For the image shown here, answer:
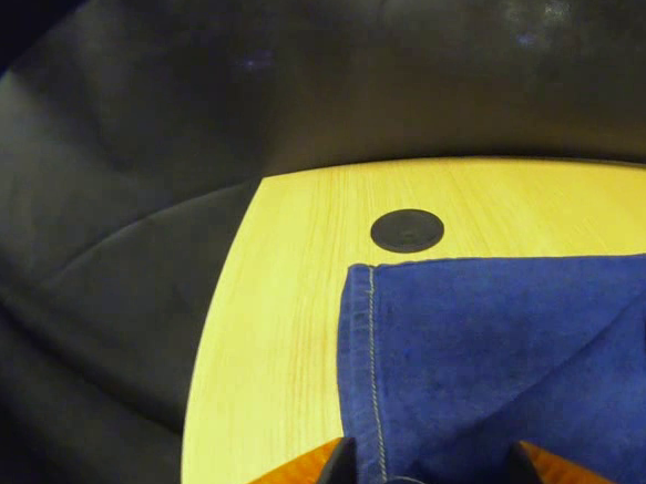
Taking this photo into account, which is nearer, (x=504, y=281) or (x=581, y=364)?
(x=581, y=364)

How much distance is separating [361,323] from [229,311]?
97mm

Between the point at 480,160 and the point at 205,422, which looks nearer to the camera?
the point at 205,422

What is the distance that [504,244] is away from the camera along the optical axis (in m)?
0.223

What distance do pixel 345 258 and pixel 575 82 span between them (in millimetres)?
285

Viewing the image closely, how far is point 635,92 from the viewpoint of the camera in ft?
0.752

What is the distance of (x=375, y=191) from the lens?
1.021 feet

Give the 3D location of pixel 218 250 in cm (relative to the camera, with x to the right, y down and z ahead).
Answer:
(-12.7, 0.7, 42.0)

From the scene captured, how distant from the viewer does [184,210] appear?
15.07 inches

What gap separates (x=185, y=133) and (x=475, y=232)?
0.291 m

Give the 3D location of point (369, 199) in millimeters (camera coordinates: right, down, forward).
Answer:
(38, -41, 302)

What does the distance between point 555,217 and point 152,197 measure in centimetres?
39.5

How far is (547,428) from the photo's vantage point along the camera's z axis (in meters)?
0.109

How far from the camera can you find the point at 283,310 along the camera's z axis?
21.9 cm

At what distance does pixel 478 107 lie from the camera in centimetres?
29.3

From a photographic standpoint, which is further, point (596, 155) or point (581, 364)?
point (596, 155)

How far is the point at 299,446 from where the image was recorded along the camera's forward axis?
143 mm
